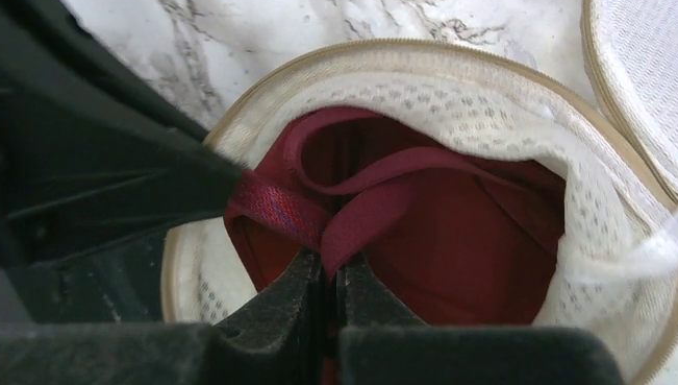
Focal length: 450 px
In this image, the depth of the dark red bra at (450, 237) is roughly 15.6 cm.
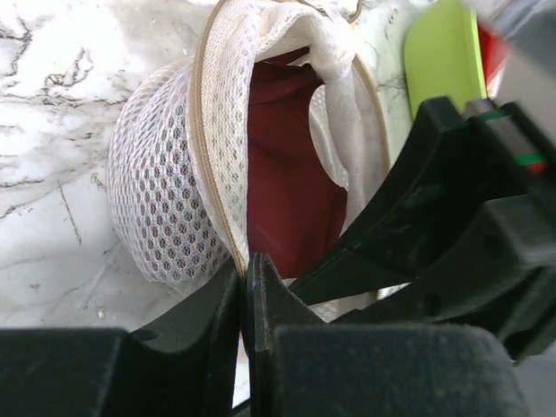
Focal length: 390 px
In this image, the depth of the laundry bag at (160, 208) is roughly 14.1 cm.
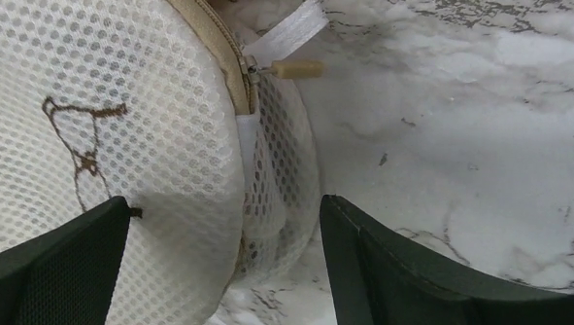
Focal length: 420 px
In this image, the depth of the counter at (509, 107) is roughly 15.2 cm.
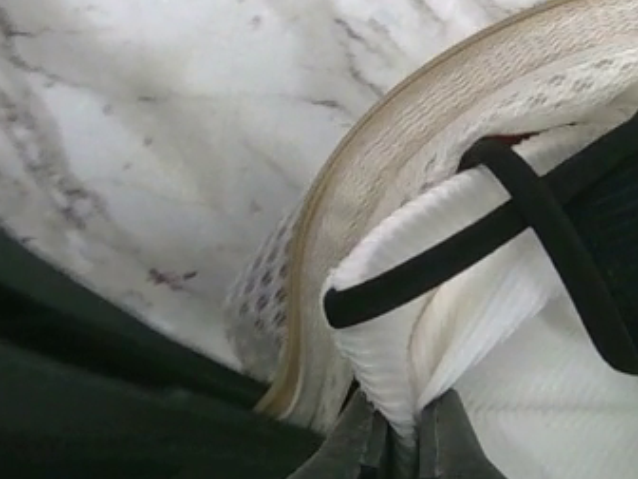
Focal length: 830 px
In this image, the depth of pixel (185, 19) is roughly 24.4 cm.
